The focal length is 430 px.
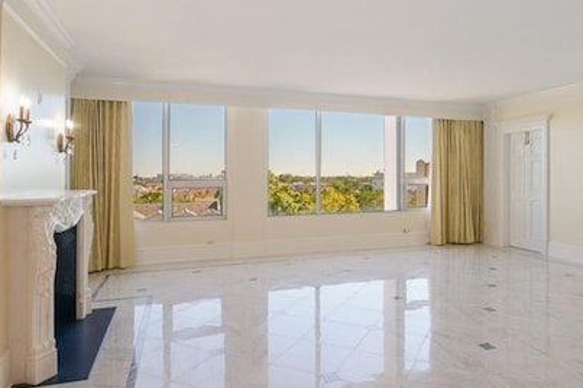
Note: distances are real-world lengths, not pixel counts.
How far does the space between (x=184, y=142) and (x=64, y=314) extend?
3.21m

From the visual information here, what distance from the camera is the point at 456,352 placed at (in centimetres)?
322

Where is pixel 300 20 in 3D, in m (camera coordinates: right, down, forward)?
(0.08, -1.49, 3.69)

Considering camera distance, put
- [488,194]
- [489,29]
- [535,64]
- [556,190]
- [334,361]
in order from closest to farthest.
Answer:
[334,361] < [489,29] < [535,64] < [556,190] < [488,194]

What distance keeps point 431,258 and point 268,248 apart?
8.48ft

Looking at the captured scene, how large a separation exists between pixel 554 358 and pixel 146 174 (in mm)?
5599

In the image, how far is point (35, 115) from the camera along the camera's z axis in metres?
3.60

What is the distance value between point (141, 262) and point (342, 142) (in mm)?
3766

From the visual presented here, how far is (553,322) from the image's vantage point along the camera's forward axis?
12.3ft

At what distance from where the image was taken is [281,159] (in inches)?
284

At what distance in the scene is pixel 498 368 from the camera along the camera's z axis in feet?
9.60

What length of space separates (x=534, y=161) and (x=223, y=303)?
5.64 metres

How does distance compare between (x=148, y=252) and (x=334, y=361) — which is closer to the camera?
(x=334, y=361)

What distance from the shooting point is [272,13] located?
3550 mm

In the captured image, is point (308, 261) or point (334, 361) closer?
point (334, 361)

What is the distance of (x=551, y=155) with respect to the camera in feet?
20.9

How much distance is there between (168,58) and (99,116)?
66.6 inches

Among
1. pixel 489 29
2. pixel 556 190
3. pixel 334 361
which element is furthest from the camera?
pixel 556 190

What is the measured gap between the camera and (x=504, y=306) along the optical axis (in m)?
4.27

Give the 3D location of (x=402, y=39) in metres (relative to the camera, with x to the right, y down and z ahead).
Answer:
(1.10, -1.51, 4.11)

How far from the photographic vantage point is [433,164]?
25.5 feet

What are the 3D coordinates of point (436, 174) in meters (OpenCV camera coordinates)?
(2.68, -0.37, 7.77)

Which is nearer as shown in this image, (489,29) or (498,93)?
(489,29)
